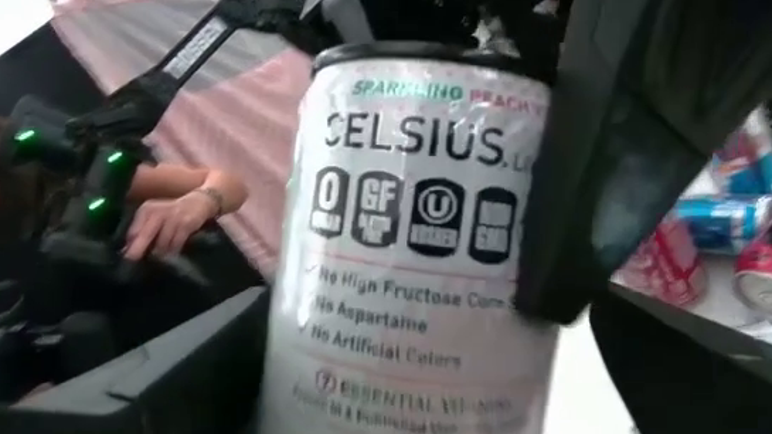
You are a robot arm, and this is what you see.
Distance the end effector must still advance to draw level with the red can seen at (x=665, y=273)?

Roughly 23.8cm

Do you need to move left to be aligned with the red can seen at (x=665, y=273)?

Nope

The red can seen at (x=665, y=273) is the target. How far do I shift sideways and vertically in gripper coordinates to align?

Right: 20.9cm, down: 10.6cm

